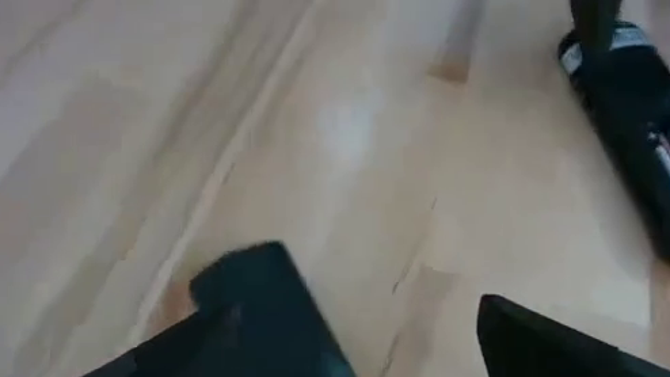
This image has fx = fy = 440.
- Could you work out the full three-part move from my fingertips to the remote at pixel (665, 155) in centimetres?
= right 14.0 / up 2.5 / forward 10.2
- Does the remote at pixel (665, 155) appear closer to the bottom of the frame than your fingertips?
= no
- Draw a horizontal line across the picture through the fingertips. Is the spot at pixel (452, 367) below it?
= yes
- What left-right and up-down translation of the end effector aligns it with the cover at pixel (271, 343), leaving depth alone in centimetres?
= left 3.1 / down 3.5
